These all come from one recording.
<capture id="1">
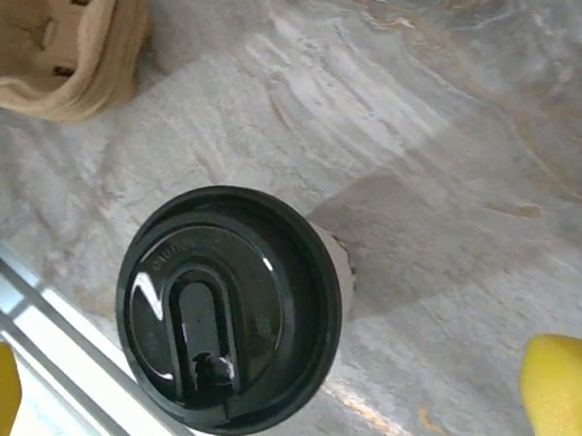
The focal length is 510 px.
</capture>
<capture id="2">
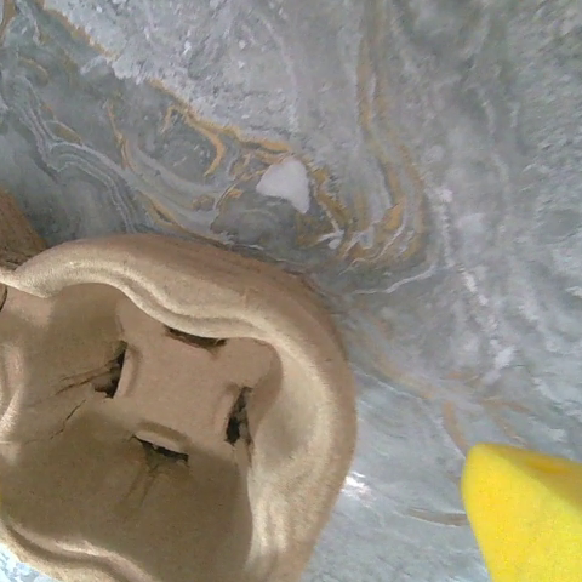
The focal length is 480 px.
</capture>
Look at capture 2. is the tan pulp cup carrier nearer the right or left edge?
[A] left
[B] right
A
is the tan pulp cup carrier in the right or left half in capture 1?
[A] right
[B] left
B
